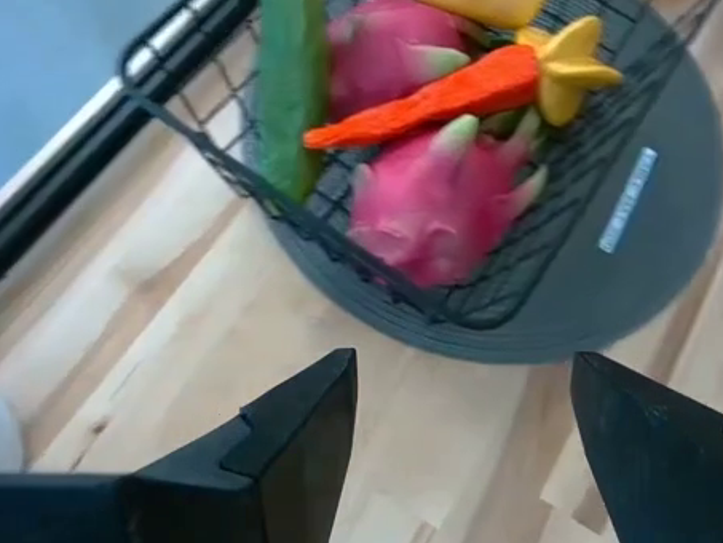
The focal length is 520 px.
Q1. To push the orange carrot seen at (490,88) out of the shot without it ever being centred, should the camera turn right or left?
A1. left

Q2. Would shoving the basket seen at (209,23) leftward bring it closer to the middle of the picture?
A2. no

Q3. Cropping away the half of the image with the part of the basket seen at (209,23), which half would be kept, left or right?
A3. right

